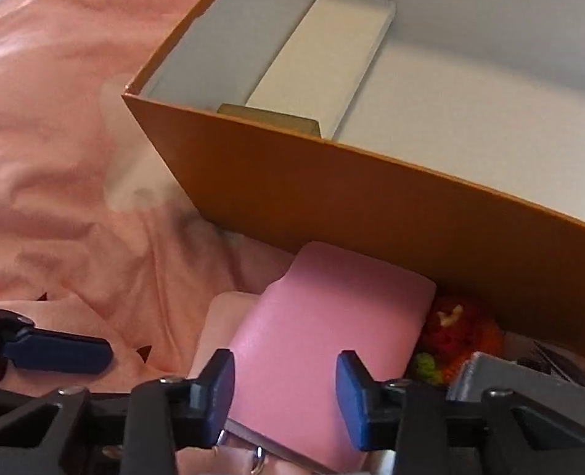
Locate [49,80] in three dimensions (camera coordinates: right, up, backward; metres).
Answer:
(-0.150, 0.099, -0.248)

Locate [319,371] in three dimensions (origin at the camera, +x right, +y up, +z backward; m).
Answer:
(0.011, -0.056, -0.187)

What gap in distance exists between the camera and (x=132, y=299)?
24.1 cm

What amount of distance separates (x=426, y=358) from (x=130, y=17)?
1.008 ft

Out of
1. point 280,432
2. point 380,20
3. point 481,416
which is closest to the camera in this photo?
point 481,416

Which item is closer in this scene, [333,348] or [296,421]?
[296,421]

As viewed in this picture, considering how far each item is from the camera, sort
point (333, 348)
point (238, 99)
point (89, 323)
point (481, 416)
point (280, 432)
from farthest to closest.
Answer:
point (238, 99), point (89, 323), point (333, 348), point (280, 432), point (481, 416)

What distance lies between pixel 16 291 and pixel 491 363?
0.218 meters

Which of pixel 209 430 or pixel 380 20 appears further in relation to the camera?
pixel 380 20

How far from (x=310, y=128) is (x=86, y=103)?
0.143 meters

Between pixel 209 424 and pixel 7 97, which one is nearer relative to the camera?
pixel 209 424

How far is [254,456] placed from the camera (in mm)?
178

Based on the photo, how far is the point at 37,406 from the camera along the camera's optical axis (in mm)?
75

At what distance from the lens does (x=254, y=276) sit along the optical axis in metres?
0.263

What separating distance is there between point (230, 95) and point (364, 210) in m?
0.132

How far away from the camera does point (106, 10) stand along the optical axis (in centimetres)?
29.6

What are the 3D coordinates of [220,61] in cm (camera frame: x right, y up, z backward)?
(-4.1, 10.1, -24.9)

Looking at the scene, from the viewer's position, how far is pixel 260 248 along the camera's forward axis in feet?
0.889

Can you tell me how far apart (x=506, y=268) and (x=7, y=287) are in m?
0.233

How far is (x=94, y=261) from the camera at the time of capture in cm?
23.5

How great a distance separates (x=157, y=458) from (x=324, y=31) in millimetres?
311

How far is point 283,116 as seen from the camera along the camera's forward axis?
0.788 feet

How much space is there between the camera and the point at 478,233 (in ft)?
0.528
